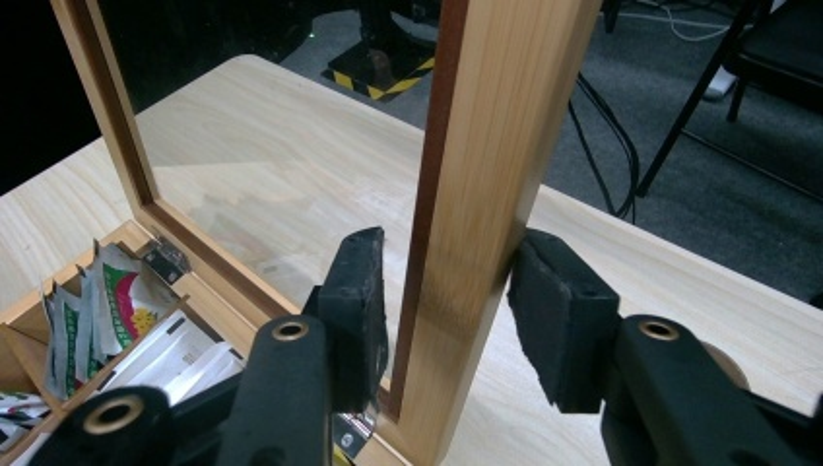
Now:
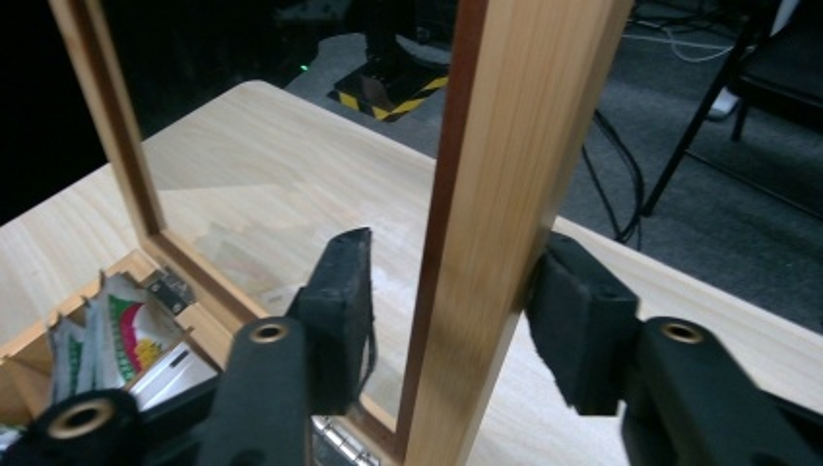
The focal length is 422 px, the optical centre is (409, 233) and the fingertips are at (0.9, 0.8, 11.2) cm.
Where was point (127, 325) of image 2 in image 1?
[122, 293]
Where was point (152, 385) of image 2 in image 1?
[149, 351]
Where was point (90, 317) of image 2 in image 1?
[85, 286]
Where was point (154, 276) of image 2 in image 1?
[148, 247]
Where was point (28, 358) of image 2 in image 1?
[24, 326]
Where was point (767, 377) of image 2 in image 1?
[752, 343]
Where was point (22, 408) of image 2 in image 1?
[22, 375]
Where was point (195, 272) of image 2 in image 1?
[190, 242]
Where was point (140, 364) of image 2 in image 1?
[137, 331]
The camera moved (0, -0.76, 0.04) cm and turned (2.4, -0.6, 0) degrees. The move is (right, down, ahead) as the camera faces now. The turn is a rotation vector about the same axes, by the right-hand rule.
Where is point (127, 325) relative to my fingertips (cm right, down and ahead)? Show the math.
In image 1: (122, 293)
Lens distortion: small
With the camera's turn undone = (122, 293) rotated by (-2.4, 0.6, 0) degrees = (126, 311)
Disparity in y = 311 - 325 = -14 px
Pixels from centre = 311 - 233 = 78 px
Depth = (focal length × move down - pixels from centre × move ahead) / disparity = (422 × (-0.76) - 78 × 0.04) / (-14) = (-320.72 - 3.12) / (-14) = -323.84 / (-14) = 23.1 cm
Right of the camera ≈ -15.6 cm
Down from the camera ≈ 5.1 cm
From the fingertips = (right, down, depth) - fingertips = (-15.6, 5.1, 23.1) - (0.9, 0.8, 11.2) = (-16.5, 4.3, 11.9) cm
Between the fingers? no
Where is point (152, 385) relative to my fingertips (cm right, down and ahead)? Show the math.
In image 1: (149, 351)
Lens distortion: small
With the camera's turn undone = (149, 351) rotated by (-2.4, 0.6, 0) degrees = (152, 369)
Disparity in y = 369 - 385 = -16 px
Pixels from centre = 369 - 233 = 136 px
Depth = (focal length × move down - pixels from centre × move ahead) / disparity = (422 × (-0.76) - 136 × 0.04) / (-16) = (-320.72 - 5.44) / (-16) = -326.16 / (-16) = 20.4 cm
Right of the camera ≈ -12.6 cm
Down from the camera ≈ 7.4 cm
From the fingertips = (right, down, depth) - fingertips = (-12.6, 7.4, 20.4) - (0.9, 0.8, 11.2) = (-13.5, 6.6, 9.2) cm
Between the fingers? no
